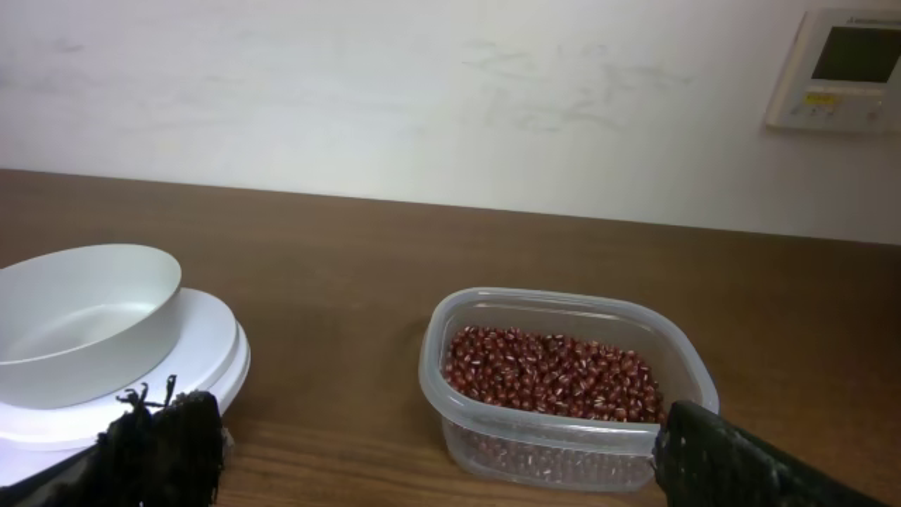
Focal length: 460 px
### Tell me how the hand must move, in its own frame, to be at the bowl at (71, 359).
It's 19.1cm to the left, 7.3cm down and 11.2cm forward.

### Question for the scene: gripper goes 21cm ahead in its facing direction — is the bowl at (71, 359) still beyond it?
No.

